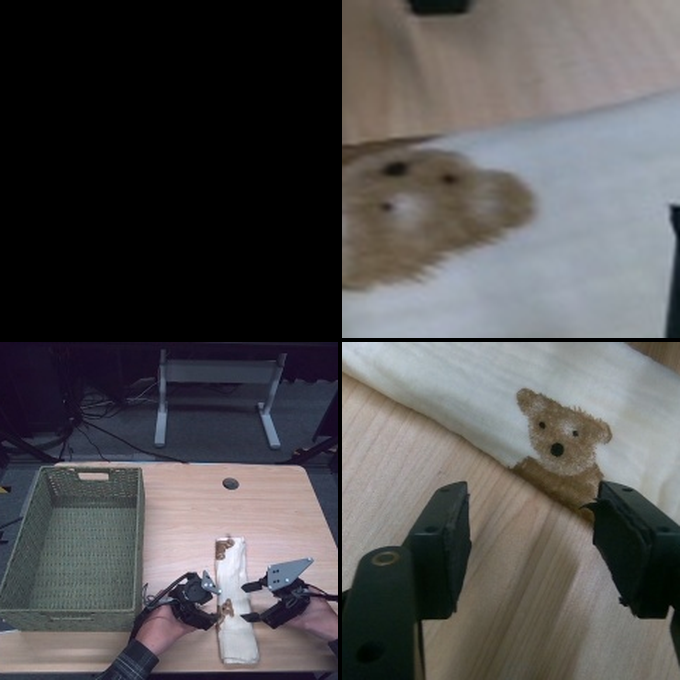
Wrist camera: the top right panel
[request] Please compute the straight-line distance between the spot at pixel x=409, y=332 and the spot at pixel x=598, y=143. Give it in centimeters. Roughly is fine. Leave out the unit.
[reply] 6
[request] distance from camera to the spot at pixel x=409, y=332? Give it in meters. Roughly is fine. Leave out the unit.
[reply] 0.13
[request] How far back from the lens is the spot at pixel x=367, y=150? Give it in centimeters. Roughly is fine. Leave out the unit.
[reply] 16
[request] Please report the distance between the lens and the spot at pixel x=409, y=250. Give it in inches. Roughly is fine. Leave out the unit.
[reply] 6
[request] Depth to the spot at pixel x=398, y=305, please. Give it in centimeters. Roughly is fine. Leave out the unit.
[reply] 14
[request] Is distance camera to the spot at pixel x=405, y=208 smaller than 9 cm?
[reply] no
